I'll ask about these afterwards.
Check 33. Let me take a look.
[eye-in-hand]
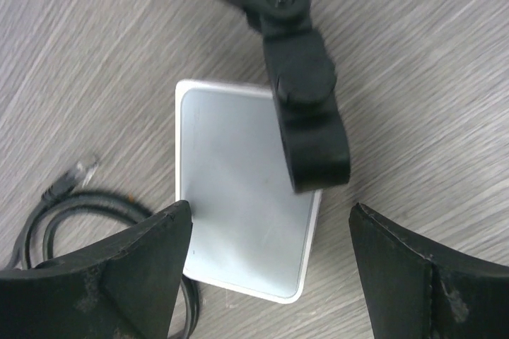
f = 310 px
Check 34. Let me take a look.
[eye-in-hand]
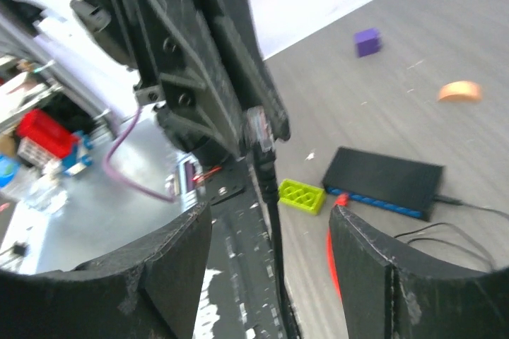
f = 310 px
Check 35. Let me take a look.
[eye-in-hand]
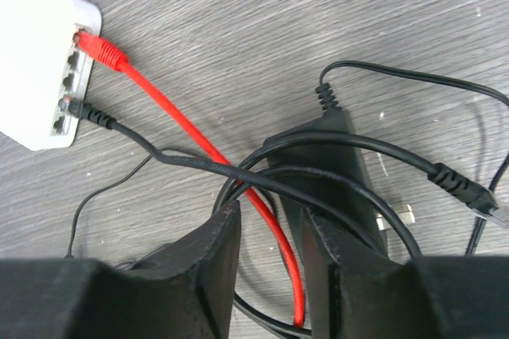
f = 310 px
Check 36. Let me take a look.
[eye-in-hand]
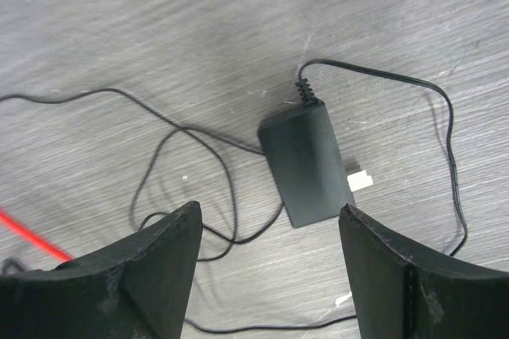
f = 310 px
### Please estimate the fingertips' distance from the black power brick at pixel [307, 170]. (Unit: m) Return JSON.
{"value_m": 0.051}

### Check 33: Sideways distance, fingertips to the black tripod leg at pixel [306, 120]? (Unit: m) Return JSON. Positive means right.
{"right_m": 0.013}

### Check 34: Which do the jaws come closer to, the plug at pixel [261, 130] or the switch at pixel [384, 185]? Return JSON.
{"value": "plug"}

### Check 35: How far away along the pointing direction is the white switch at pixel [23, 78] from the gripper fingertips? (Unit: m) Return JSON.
{"value_m": 0.090}

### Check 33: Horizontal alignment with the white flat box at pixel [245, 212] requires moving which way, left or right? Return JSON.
{"value": "left"}

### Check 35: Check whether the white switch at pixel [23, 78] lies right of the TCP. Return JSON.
{"value": false}

